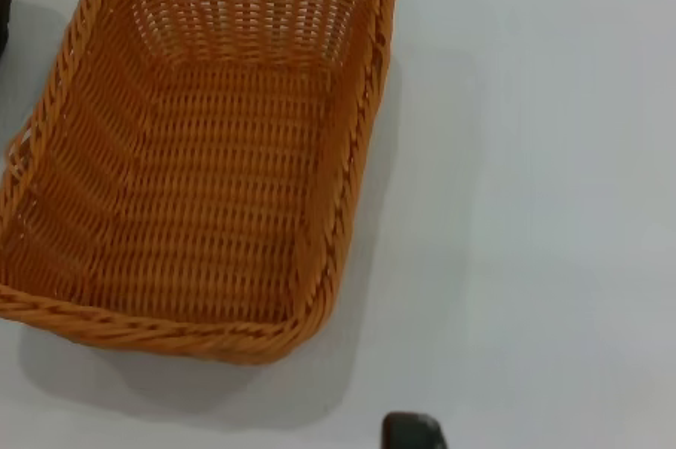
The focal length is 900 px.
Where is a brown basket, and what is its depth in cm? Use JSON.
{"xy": [170, 213], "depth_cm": 55.5}
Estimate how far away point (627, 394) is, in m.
0.49
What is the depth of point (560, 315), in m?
0.51
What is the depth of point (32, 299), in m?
0.45
